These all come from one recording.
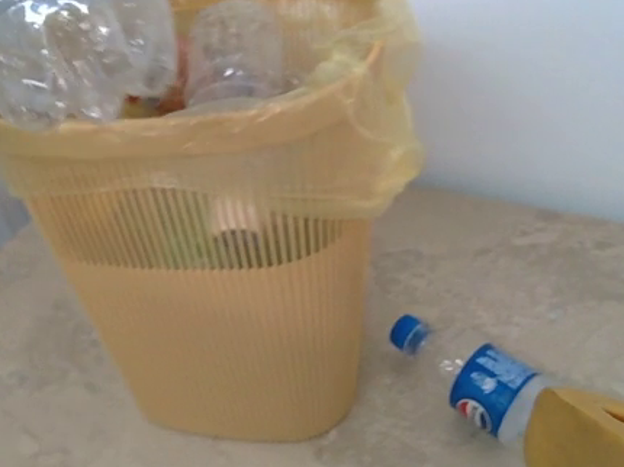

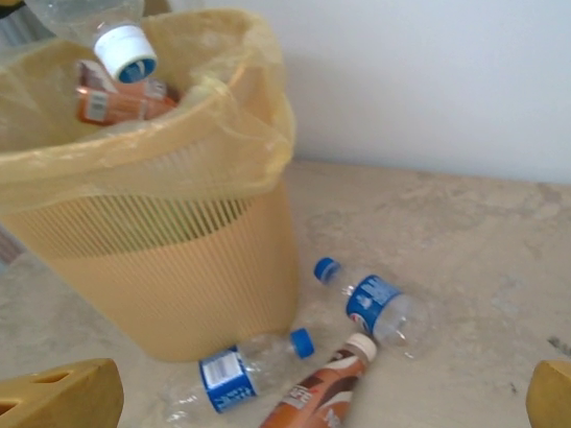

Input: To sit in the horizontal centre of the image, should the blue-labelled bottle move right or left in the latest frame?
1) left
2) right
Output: 1) left
